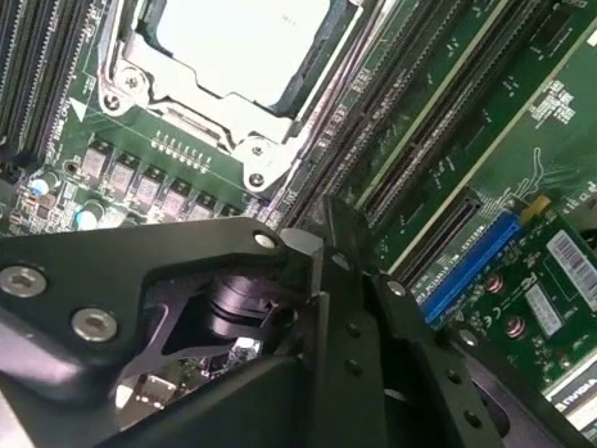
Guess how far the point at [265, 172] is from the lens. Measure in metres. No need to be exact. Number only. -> 0.18
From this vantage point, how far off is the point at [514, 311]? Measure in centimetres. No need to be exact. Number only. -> 16
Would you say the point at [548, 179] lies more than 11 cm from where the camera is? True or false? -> True.
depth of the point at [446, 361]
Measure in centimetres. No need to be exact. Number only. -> 10
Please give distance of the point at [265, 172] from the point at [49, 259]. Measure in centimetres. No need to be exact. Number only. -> 11
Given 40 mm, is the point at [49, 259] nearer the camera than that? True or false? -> False.
